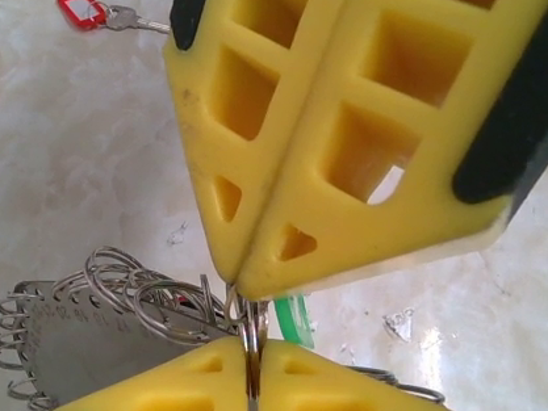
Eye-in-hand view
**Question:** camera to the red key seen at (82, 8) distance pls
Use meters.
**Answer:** I'd estimate 0.343 metres.

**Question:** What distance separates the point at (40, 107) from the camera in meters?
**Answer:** I'd estimate 0.293 metres.

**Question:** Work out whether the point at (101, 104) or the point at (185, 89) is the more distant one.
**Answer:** The point at (101, 104) is deeper.

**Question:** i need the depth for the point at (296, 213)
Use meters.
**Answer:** 0.068 metres.

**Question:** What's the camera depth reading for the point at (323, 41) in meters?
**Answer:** Roughly 0.061 metres from the viewpoint.

